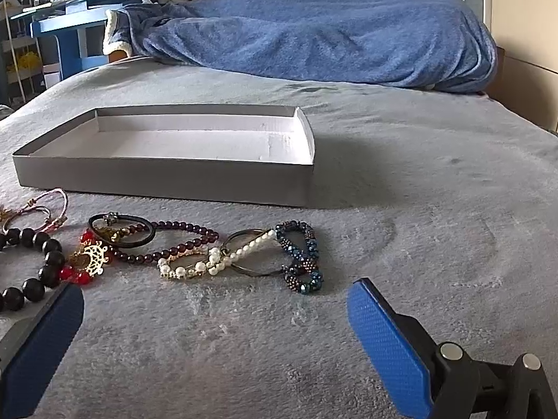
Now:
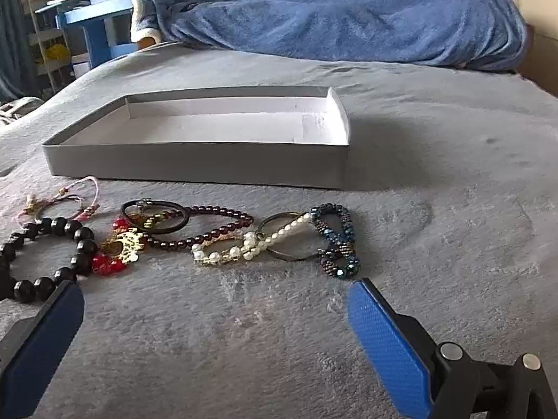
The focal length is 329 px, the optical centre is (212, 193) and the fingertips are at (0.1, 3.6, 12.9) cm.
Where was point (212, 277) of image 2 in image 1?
[177, 291]
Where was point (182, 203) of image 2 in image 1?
[149, 218]
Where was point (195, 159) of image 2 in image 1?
[162, 174]
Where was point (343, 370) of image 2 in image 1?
[307, 380]
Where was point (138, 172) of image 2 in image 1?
[105, 186]
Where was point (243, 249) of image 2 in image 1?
[208, 264]
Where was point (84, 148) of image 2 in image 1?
[53, 159]
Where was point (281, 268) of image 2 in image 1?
[246, 283]
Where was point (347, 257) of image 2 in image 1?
[310, 273]
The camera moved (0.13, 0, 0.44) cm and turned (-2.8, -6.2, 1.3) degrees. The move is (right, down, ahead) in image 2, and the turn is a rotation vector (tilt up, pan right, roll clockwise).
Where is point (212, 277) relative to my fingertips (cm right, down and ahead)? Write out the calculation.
In image 1: (177, 291)
Lens distortion: small
Without the rotation = (177, 291) rotated by (2.8, 6.2, -1.3) degrees = (215, 274)
Disparity in x = 215 - 212 = 3 px, too small to triangulate
Depth ≈ 18.2 cm
Right of the camera = (x - centre x) · depth / focal length = (212 - 212) · 18.2 / 329 = 0.0 cm
Down from the camera = (y - centre y) · depth / focal length = (277 - 193) · 18.2 / 329 = 4.6 cm
Offset = (right, down, depth) - fingertips = (0.0, 4.6, 18.2) - (0.1, 3.6, 12.9) = (-0.1, 1.0, 5.3) cm
If I closed now, would that point be between the fingertips? no
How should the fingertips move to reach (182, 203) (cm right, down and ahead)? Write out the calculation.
In image 1: (149, 218)
Lens distortion: small
Without the rotation = (149, 218) rotated by (2.8, 6.2, -1.3) degrees = (186, 203)
Disparity in x = 186 - 182 = 4 px, too small to triangulate
Depth ≈ 25.5 cm
Right of the camera = (x - centre x) · depth / focal length = (182 - 212) · 25.5 / 329 = -2.3 cm
Down from the camera = (y - centre y) · depth / focal length = (203 - 193) · 25.5 / 329 = 0.8 cm
Offset = (right, down, depth) - fingertips = (-2.3, 0.8, 25.5) - (0.1, 3.6, 12.9) = (-2.4, -2.8, 12.6) cm
If I closed now, would that point be between the fingertips? no
